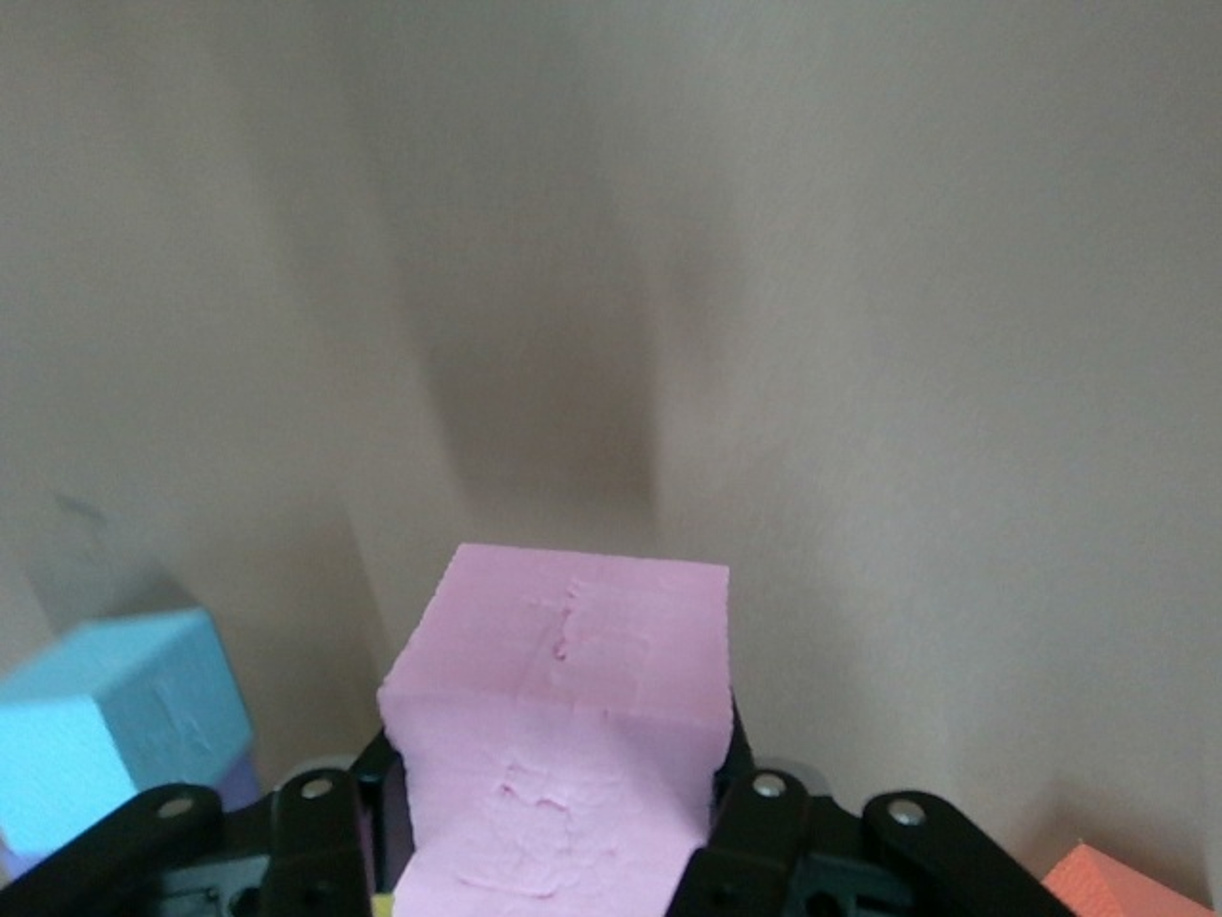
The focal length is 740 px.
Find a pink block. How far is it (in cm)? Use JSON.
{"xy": [554, 698], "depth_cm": 12.1}
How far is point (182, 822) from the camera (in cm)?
10.4
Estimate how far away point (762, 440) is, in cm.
25.0
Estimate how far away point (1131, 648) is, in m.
0.257
